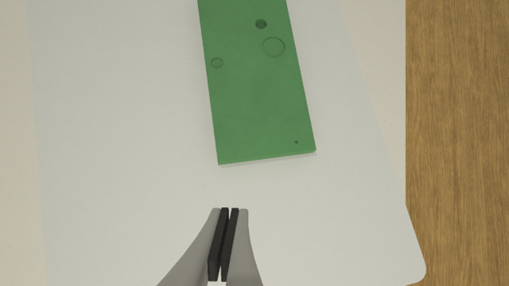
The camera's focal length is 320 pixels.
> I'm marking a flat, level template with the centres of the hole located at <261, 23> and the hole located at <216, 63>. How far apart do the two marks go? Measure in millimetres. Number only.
76
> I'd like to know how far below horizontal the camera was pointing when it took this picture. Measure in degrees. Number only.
74
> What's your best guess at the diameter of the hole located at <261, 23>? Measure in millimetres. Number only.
14
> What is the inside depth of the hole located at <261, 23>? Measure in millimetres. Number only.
8
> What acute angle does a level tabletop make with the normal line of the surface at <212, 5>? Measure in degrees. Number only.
90
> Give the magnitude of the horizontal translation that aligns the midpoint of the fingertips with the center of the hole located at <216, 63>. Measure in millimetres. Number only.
179
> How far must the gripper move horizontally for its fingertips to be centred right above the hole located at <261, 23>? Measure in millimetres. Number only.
237
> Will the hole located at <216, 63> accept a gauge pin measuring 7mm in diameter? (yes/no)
yes
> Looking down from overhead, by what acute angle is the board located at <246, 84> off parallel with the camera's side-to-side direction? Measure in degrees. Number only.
81
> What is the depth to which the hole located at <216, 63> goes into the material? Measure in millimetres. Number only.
3
